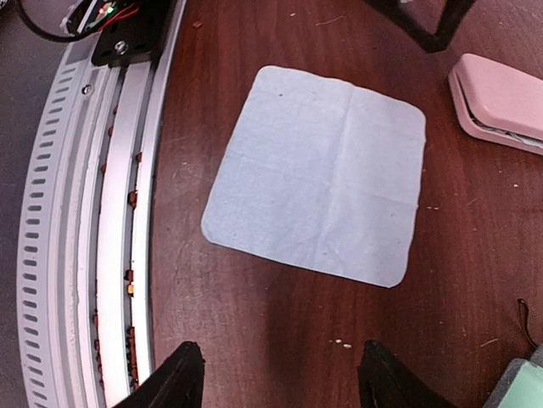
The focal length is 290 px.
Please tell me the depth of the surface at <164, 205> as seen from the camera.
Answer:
~18.1 cm.
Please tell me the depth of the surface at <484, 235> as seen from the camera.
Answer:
~17.7 cm.
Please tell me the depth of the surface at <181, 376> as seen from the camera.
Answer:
~7.5 cm.
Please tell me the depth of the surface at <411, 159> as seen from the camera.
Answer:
~18.9 cm.
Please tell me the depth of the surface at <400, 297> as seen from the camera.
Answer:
~16.8 cm.
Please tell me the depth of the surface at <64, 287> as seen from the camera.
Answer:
~16.4 cm.
